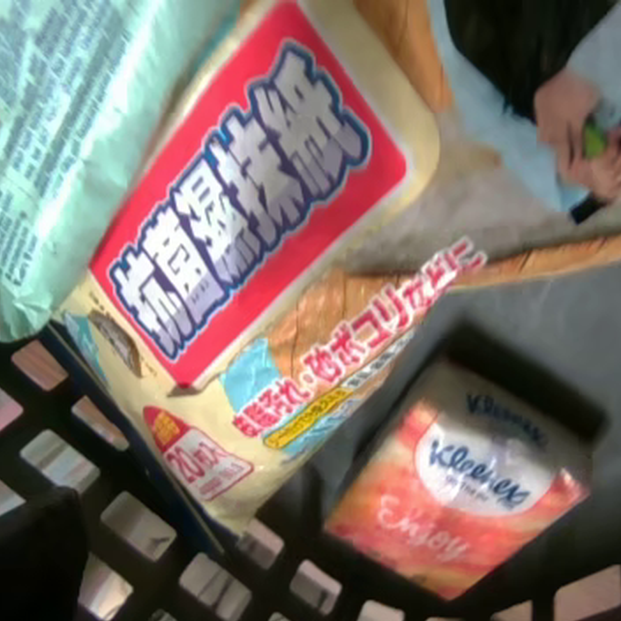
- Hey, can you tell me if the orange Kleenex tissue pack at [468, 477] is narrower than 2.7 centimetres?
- No
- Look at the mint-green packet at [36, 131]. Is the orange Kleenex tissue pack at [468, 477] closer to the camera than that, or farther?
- Farther
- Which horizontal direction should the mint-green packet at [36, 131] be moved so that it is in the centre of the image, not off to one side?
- Right
